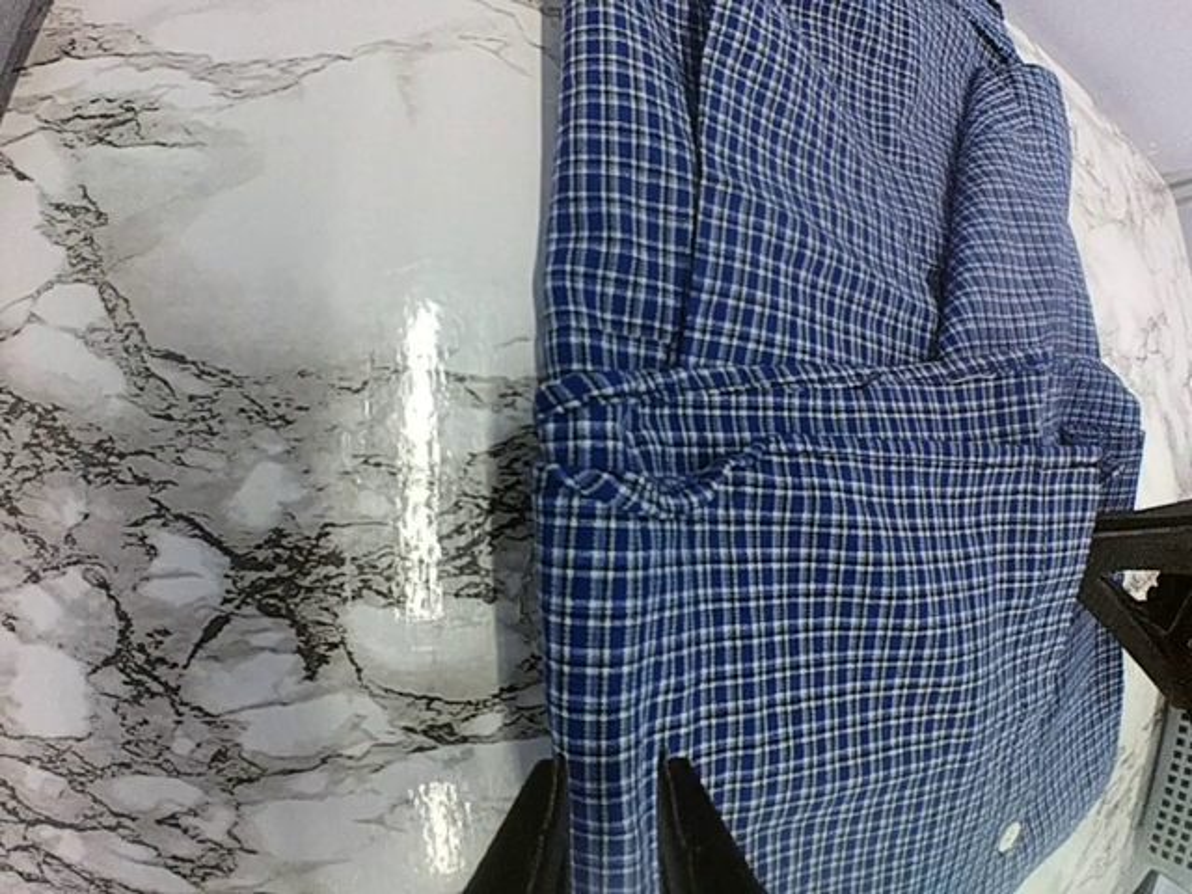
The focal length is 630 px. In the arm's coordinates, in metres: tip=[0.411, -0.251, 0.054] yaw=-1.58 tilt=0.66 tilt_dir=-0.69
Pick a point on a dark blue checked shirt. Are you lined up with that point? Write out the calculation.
Dark blue checked shirt: pixel (839, 429)
Where the gripper would land if lowered straight down: (571, 749)
Gap right in the picture ≈ 0.077 m
Gap up in the picture ≈ 0.064 m
Picture right, in the arm's axes = (cos(yaw), sin(yaw)) = (cos(-1.58), sin(-1.58)) = (-0.009, -1.000)
Picture up, in the arm's axes = (-sin(yaw), cos(yaw)) = (1.000, -0.009)
Move = gap right * picture right + gap up * picture up = 0.077 * (-0.009, -1.000) + 0.064 * (1.000, -0.009) = (0.063, -0.078) m
Goal = tip + move = (0.411, -0.251) + (0.063, -0.078) = (0.474, -0.329) m
Distance to move = sqrt(0.063^2 + (-0.078)^2) = 0.100 m
Lined up (within 0.02 m)? 0.100 >= 0.02, so no
